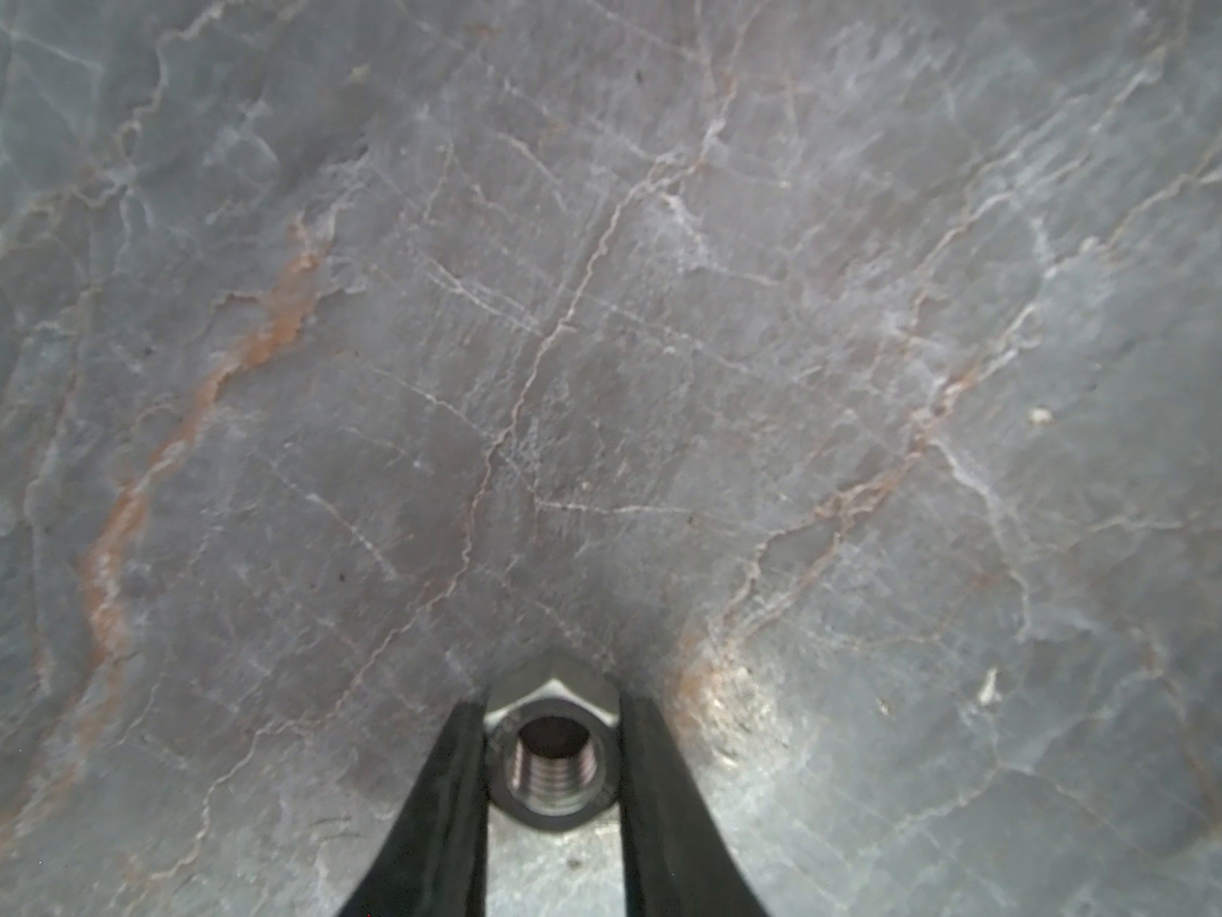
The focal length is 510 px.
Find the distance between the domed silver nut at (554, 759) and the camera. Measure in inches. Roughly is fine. 4 inches
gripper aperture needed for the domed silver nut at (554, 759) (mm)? 22 millimeters
